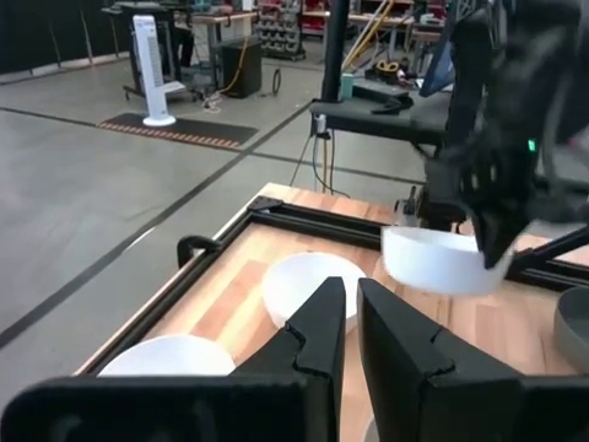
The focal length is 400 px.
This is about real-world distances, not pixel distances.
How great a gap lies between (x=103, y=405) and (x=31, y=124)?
462.1 cm

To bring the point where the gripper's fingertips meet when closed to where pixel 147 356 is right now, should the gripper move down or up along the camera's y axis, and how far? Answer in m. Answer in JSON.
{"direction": "down", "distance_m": 0.148}

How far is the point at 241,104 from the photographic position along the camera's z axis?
15.047 feet

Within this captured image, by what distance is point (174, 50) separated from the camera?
4258 mm

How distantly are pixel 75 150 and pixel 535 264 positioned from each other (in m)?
3.575

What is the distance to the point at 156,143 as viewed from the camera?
11.780 ft

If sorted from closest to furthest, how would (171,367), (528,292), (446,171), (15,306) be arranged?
(446,171) → (171,367) → (528,292) → (15,306)

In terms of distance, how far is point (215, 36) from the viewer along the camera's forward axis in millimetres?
4376

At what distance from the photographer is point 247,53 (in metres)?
4.496

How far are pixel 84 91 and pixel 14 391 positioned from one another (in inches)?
164.92

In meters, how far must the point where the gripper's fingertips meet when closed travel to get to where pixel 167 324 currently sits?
0.552

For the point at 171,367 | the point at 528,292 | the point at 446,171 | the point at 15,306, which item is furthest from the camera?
the point at 15,306

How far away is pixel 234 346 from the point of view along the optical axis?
57.1 centimetres

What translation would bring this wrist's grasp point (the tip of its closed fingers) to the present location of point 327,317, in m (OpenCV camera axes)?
(-0.009, -0.001, -0.030)

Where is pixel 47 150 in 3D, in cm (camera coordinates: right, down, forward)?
(-203.7, -58.2, 337.6)

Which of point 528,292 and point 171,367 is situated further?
point 528,292

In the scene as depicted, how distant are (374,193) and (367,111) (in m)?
1.736

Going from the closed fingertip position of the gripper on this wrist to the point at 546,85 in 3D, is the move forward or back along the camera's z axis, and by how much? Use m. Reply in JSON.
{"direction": "forward", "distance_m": 0.184}

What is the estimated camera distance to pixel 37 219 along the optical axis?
2510 millimetres

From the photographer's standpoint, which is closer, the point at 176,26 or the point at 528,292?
the point at 528,292

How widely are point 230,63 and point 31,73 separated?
2626 millimetres

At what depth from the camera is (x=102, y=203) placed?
270.0 centimetres

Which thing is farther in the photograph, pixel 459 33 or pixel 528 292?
pixel 528 292

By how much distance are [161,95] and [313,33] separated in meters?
2.791

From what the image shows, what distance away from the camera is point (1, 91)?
15.326 ft

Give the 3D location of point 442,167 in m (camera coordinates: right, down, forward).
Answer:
(0.142, -0.051, 0.374)

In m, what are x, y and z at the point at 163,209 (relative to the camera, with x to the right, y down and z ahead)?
(-0.850, -0.075, 2.645)
